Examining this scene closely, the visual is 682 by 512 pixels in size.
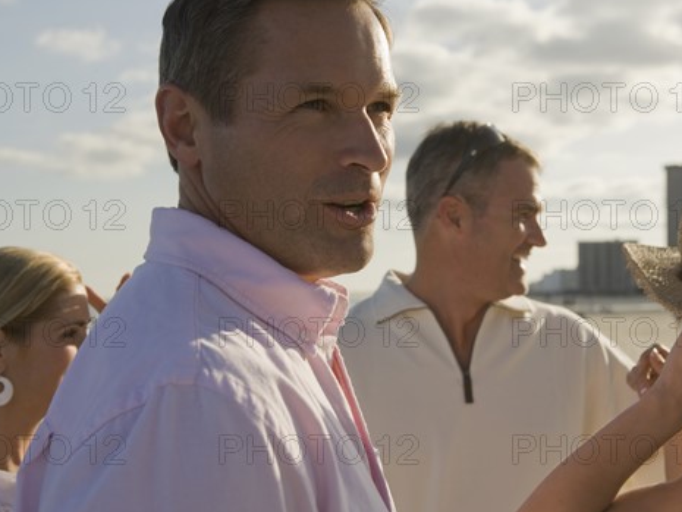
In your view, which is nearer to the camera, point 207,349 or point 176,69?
point 207,349

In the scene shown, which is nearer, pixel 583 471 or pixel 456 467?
pixel 583 471

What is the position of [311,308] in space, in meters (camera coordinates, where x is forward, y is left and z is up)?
(1.47, 0.04, -0.08)

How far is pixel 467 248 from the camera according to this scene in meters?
3.83

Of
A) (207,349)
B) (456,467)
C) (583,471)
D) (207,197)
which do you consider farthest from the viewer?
(456,467)

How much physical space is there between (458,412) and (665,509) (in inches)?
58.1

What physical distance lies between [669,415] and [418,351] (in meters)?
1.55

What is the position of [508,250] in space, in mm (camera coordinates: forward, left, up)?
(3858, -660, 23)

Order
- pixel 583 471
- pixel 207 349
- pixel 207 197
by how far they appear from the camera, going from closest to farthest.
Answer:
pixel 207 349
pixel 207 197
pixel 583 471

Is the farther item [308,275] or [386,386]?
[386,386]

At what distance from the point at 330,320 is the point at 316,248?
4.6 inches

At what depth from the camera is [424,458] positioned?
3575 mm

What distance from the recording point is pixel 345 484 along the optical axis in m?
1.29

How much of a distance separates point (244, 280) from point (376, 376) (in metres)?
2.41

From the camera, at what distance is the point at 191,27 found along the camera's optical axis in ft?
5.11

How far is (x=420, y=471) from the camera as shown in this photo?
3556 millimetres

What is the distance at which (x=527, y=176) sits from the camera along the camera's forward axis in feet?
12.9

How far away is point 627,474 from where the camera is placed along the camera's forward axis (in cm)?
227

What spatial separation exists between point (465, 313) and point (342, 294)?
92.7 inches

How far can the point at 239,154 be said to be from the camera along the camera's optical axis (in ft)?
4.94

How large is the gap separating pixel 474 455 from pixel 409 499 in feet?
0.93

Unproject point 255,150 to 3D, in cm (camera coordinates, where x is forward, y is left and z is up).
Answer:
(150, 13, 16)

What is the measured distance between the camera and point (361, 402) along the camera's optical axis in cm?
375
